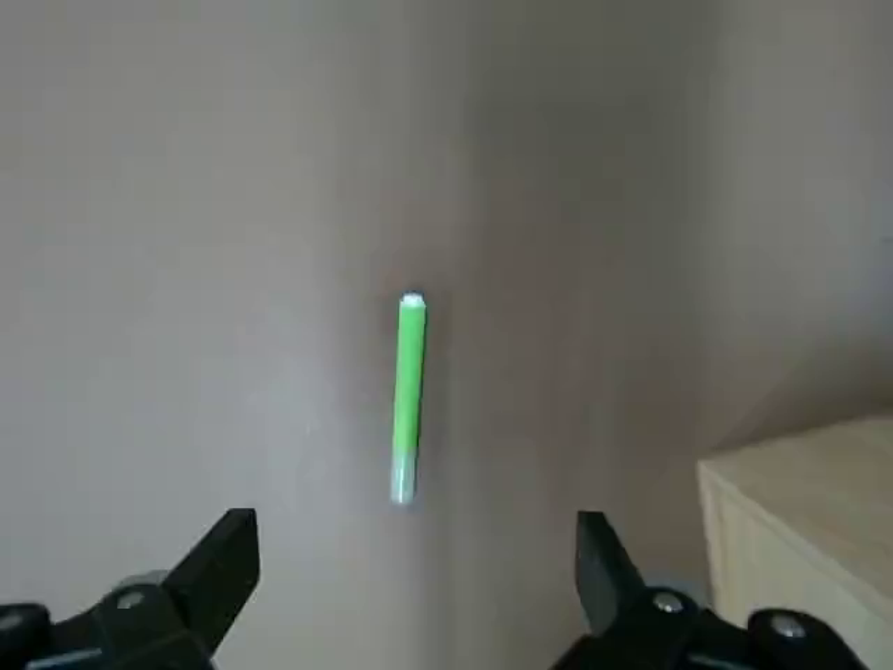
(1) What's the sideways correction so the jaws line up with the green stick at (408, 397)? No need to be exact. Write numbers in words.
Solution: Two centimetres to the left
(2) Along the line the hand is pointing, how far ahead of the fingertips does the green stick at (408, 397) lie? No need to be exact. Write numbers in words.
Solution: Eighteen centimetres
